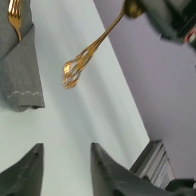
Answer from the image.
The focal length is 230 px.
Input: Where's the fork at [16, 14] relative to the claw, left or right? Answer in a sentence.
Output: Compared with the jaws, the fork at [16, 14] is off to the left.
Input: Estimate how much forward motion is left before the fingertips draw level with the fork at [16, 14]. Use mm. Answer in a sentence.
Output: The fork at [16, 14] lies ahead of the gripper tips, along the gripper axis, by 325 mm.
